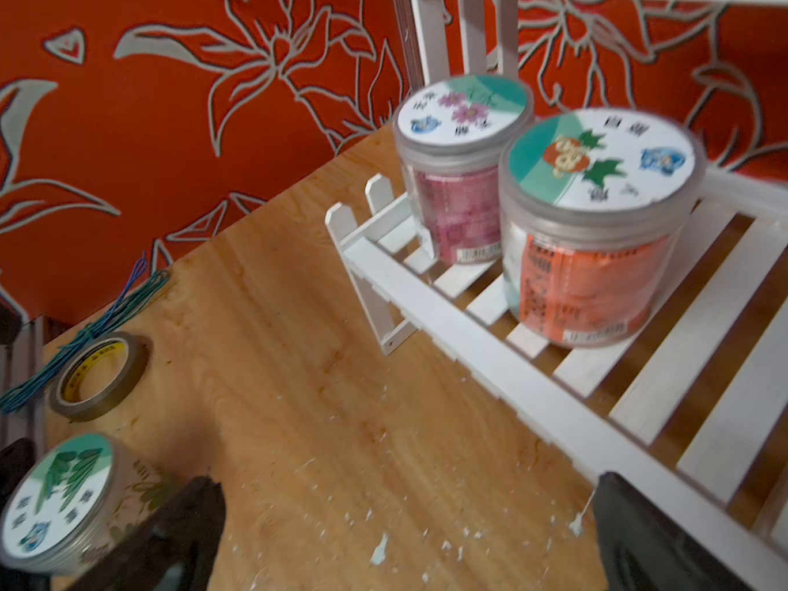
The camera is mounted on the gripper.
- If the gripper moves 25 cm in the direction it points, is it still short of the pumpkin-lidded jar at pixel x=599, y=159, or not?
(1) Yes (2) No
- 2
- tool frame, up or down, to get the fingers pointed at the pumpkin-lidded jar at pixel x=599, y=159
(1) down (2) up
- 2
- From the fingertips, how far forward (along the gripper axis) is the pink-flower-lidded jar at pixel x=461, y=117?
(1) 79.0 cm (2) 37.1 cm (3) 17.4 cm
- 3
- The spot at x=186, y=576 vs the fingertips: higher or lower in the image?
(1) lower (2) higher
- 1
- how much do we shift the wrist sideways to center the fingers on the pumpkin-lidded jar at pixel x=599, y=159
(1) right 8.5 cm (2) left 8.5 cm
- 1
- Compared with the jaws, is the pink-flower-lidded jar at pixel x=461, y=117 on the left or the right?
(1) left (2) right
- 2
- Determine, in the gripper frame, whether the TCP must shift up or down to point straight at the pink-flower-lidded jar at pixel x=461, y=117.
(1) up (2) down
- 1
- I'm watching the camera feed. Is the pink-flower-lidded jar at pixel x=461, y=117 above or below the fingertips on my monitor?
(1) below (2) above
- 2
